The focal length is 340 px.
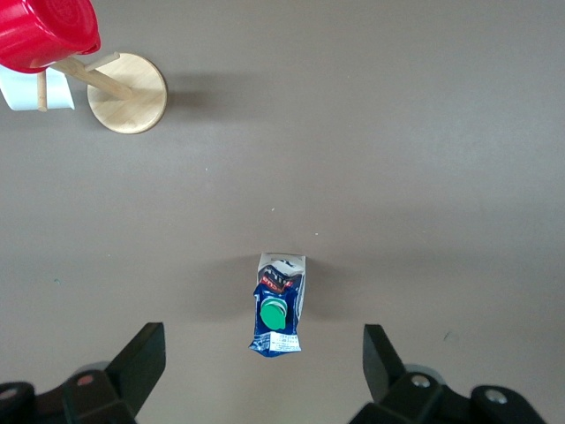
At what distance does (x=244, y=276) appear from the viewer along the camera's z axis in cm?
59.9

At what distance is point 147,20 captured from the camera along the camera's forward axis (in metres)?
0.543

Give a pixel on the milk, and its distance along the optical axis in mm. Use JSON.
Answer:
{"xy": [281, 316], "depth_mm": 391}

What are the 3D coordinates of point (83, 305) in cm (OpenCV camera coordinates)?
(-36.2, 16.0, 60.8)

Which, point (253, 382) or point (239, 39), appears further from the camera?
point (253, 382)

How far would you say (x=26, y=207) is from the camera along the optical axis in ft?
1.918

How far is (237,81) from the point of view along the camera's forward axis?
1.820 ft

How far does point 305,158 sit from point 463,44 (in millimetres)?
313

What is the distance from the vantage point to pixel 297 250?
592 mm

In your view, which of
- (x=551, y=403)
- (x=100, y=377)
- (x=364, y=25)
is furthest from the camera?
(x=551, y=403)

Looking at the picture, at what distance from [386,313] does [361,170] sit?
10.07 inches

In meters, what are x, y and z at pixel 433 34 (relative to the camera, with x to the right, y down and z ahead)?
(0.237, -0.290, 0.544)

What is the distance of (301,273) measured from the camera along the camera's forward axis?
50.4 centimetres

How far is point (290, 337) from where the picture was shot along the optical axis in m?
0.405

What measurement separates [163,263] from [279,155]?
27.4cm

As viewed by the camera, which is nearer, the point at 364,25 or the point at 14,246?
the point at 364,25

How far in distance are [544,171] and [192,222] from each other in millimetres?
601

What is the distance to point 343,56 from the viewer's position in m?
0.549
